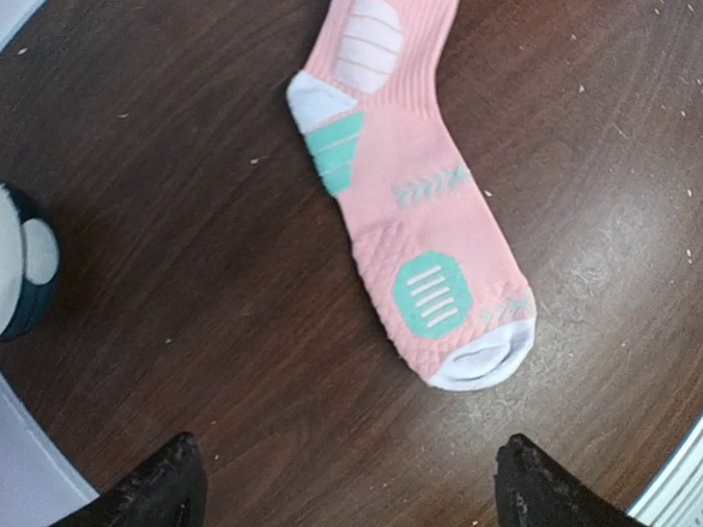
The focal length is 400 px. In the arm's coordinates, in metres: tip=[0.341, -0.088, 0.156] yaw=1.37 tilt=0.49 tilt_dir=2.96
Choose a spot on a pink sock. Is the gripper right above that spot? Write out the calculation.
Pink sock: pixel (447, 286)
Going straight down, the gripper lands at: (352, 353)
Gap right in the picture: about 0.057 m
Gap up in the picture: about 0.042 m
Picture right, in the arm's axes = (cos(yaw), sin(yaw)) = (cos(1.37), sin(1.37)) = (0.199, 0.980)
Picture up, in the arm's axes = (-sin(yaw), cos(yaw)) = (-0.980, 0.199)
Move = gap right * picture right + gap up * picture up = 0.057 * (0.199, 0.980) + 0.042 * (-0.980, 0.199) = (-0.030, 0.064) m
New position = tip + move = (0.341, -0.088) + (-0.030, 0.064) = (0.311, -0.024) m
Length of the move = sqrt((-0.030)^2 + 0.064^2) = 0.071 m
Lined up (within 0.02 m)? 0.071 >= 0.02, so no
